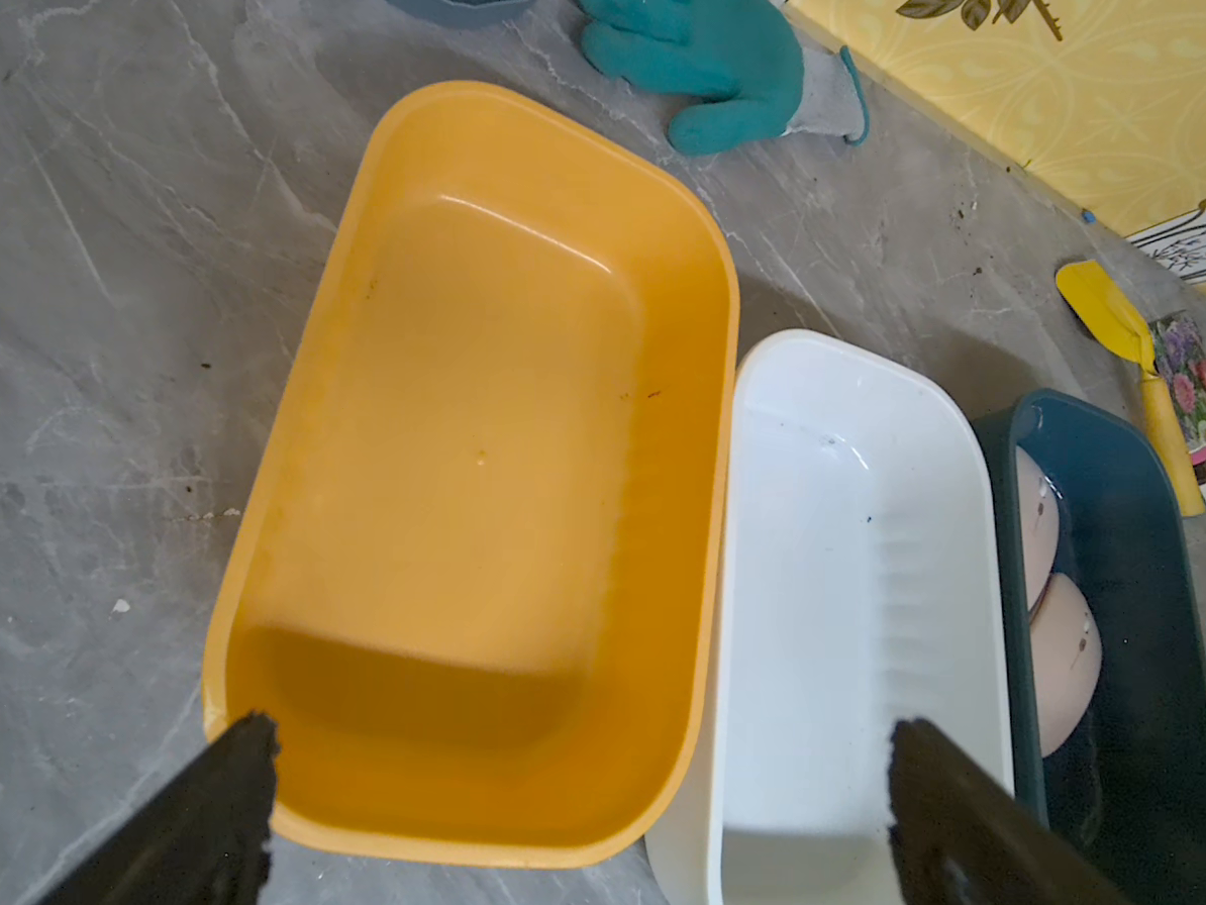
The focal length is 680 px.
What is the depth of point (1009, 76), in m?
0.526
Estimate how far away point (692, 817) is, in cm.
24.2
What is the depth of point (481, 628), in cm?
27.4
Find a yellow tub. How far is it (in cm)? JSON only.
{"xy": [462, 621], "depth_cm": 27.1}
